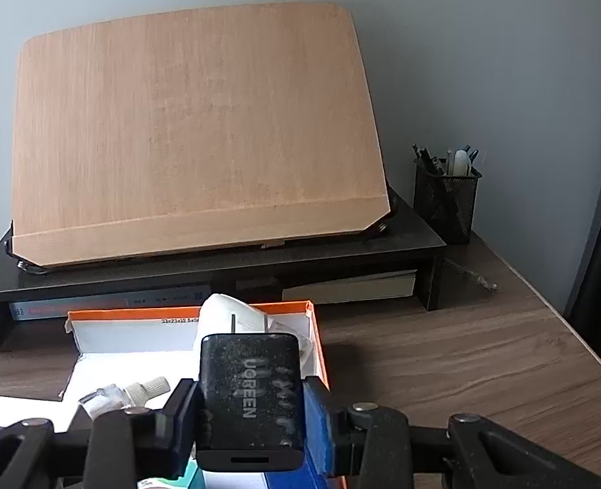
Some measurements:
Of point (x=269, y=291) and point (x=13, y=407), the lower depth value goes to point (x=13, y=407).
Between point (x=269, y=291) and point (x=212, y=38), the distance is 28.1 centimeters.
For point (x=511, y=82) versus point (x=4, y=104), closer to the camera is point (x=4, y=104).
